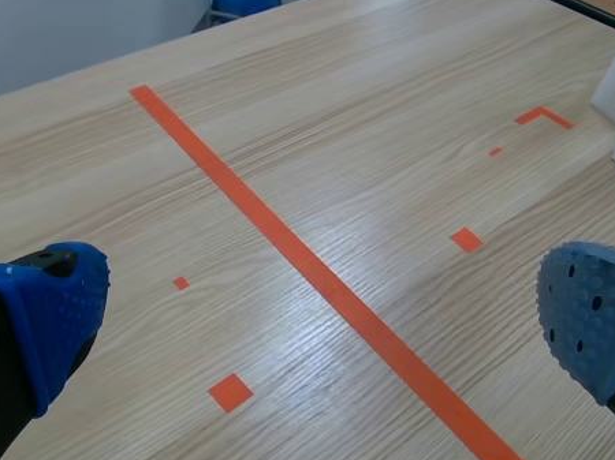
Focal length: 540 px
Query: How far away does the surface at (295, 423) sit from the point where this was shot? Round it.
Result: 31 centimeters
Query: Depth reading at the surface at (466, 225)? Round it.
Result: 43 centimeters
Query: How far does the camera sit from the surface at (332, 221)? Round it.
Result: 43 centimeters
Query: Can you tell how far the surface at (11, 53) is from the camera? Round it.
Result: 122 centimeters
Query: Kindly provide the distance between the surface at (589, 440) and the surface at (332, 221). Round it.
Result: 22 centimeters
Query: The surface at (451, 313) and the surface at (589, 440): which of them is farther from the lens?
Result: the surface at (451, 313)
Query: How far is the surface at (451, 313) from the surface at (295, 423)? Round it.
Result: 14 centimeters
